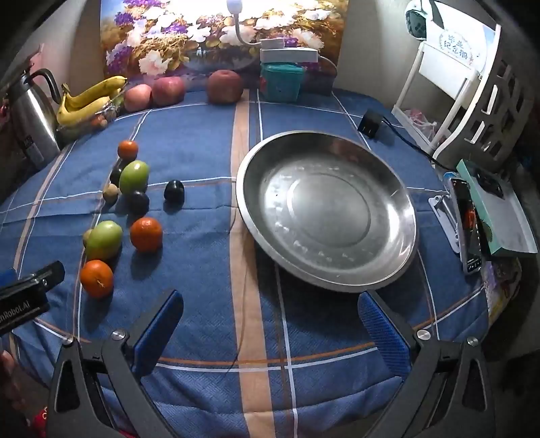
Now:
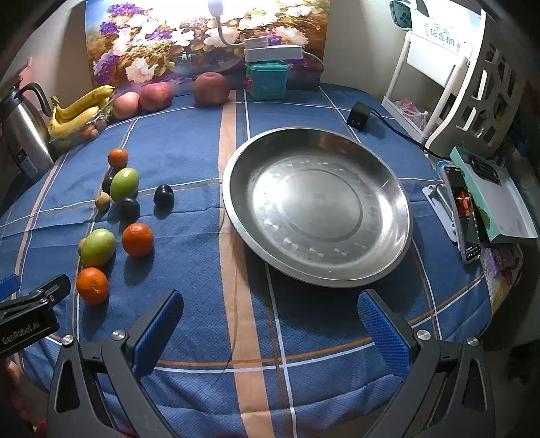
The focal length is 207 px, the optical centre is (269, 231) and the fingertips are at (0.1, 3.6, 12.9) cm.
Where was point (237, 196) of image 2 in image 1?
[249, 196]
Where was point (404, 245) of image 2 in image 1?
[410, 254]
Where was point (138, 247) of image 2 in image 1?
[147, 241]
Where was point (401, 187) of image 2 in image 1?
[409, 197]
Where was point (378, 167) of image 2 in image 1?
[388, 176]
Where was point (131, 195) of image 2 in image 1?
[140, 189]
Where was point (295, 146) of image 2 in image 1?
[307, 150]
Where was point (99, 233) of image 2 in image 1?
[105, 226]
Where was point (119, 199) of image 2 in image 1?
[128, 192]
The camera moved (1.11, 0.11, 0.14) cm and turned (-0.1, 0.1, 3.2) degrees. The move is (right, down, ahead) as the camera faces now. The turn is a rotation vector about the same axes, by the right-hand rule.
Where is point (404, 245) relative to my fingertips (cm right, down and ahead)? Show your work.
Same point in image 1: (410, 254)
Lens distortion: too large to triangulate
Depth by eye: about 19.4 cm
Right of the camera: about 15.1 cm
Down from the camera: about 1.5 cm
From the fingertips = (right, down, depth) - fingertips = (15.1, 1.5, 19.4) - (0.1, 3.6, 12.9) = (15.0, -2.1, 6.5) cm
If I closed now, would that point be between the fingertips? no
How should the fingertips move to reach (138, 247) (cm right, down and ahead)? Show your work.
Same point in image 1: (147, 241)
Lens distortion: too large to triangulate
Depth by eye: about 18.4 cm
Right of the camera: about -13.5 cm
Down from the camera: about 1.6 cm
From the fingertips = (right, down, depth) - fingertips = (-13.5, 1.6, 18.4) - (0.1, 3.6, 12.9) = (-13.6, -2.0, 5.5) cm
If I closed now, would that point be between the fingertips? no
